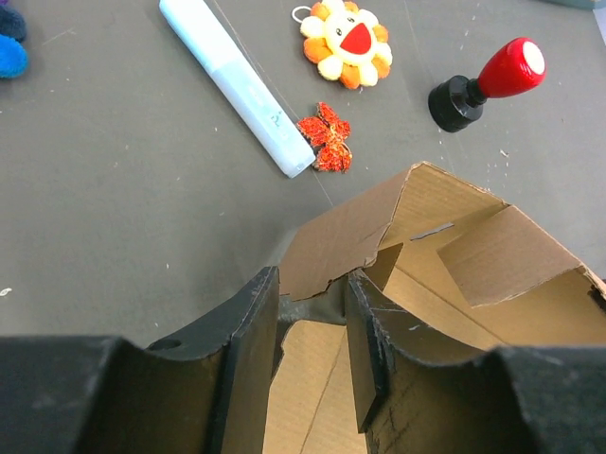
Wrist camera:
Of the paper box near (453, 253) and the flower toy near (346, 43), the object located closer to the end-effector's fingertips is the paper box.
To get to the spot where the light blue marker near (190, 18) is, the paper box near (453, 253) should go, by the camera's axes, 0.129 m left, 0.123 m up and 0.026 m forward.
